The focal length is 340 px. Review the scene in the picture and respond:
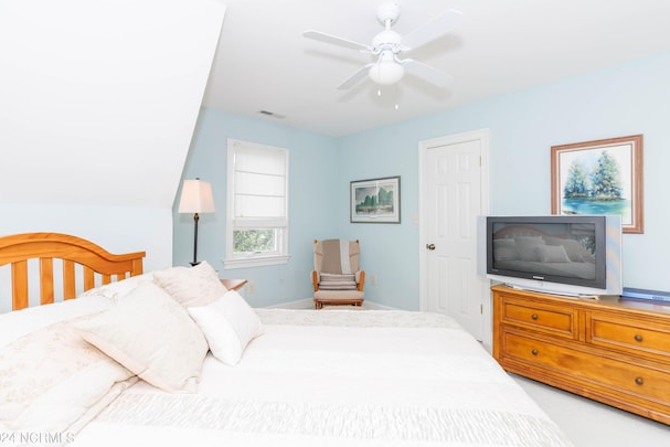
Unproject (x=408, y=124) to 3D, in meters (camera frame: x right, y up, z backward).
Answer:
(0.91, 1.22, -4.16)

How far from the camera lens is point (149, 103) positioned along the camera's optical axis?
6.41 ft

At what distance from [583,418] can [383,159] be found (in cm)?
322

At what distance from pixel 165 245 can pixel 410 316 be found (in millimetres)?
1852

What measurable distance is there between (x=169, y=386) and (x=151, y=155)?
154cm

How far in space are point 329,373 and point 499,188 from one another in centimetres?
279

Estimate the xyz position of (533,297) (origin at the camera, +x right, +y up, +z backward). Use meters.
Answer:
(1.54, -0.57, -2.64)

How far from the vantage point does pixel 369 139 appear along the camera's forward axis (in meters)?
4.63

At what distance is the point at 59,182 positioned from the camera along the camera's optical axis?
1883 mm

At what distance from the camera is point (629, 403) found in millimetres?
2207

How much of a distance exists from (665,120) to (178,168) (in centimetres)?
355

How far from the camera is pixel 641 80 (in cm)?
260

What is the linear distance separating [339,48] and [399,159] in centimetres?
208

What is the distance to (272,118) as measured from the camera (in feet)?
13.5

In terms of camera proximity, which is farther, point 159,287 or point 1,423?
point 159,287

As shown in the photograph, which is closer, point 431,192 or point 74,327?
point 74,327

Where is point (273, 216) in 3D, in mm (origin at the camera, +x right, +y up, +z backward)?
(-812, 88, -4402)

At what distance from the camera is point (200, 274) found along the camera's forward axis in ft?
6.20

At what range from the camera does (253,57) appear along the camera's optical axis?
2.56m

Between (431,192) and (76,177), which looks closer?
(76,177)

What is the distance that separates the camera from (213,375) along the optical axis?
4.54ft

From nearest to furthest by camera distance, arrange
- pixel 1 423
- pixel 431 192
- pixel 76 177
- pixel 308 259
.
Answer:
pixel 1 423 → pixel 76 177 → pixel 431 192 → pixel 308 259

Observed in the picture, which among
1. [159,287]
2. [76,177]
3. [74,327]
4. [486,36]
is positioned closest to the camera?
[74,327]
